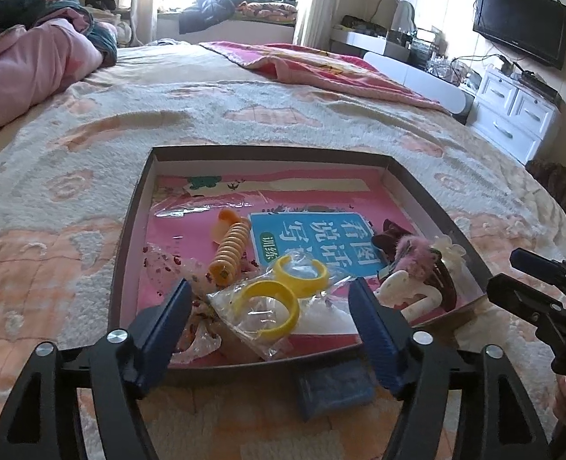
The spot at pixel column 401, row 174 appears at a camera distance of 12.8 in.
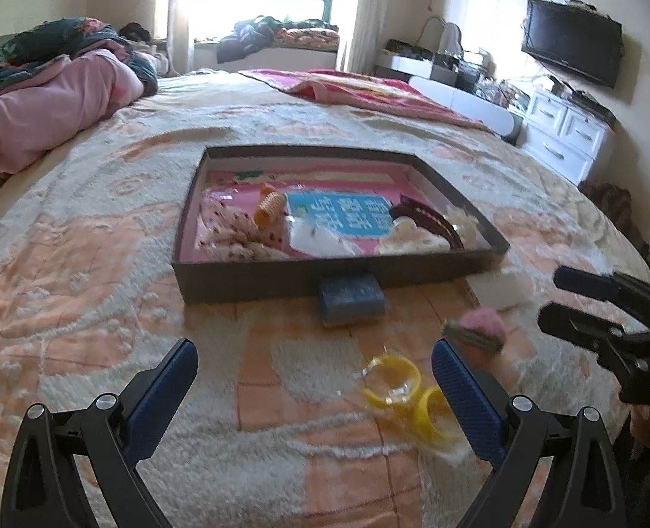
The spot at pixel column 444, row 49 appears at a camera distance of 84.2 in.
